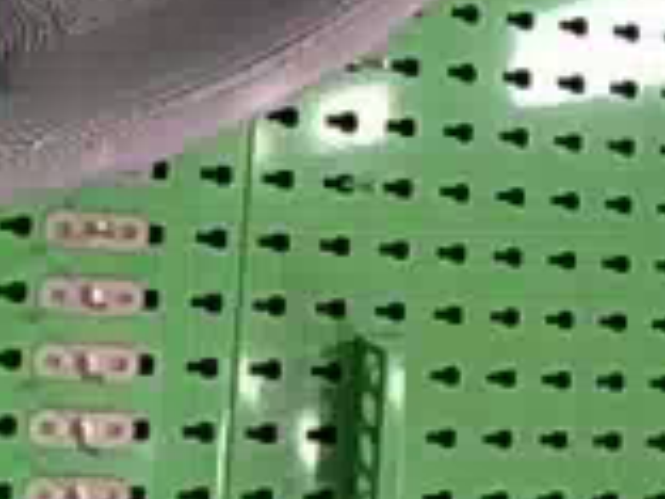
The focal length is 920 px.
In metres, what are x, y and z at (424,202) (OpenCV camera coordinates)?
(0.071, -0.038, 0.742)

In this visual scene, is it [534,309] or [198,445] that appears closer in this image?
[198,445]

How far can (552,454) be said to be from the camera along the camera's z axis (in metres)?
0.78

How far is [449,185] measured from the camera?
0.75 metres

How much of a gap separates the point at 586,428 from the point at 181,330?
342 mm

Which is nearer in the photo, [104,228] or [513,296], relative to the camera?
[104,228]

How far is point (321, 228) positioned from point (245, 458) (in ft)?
0.60

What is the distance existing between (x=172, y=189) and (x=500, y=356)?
295 millimetres

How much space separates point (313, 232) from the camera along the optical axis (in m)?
0.72

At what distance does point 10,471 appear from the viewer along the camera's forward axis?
665mm

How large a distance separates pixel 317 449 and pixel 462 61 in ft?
1.07

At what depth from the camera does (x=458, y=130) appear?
0.76 metres

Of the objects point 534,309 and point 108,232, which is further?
point 534,309

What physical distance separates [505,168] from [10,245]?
1.288ft

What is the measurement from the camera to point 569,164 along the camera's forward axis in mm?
775

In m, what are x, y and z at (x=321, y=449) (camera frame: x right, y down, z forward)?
(-0.010, 0.153, 0.730)

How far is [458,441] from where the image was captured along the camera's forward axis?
759mm

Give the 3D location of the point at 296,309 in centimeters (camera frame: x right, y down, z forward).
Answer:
(-3.0, 4.5, 71.8)

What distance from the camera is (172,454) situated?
697 millimetres

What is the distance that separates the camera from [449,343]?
753 mm
